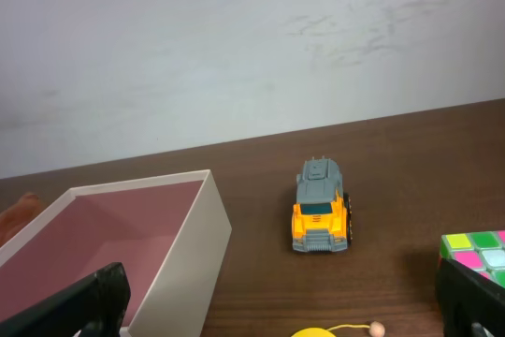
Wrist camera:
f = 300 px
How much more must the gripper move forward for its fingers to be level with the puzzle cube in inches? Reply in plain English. Ignoring sideways offset, the puzzle cube is ahead of the fingertips along the approach axis by 4.1 in.
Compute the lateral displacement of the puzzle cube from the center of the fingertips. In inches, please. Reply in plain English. The lateral shift required before the jaws line up with the puzzle cube is 6.5 in right.
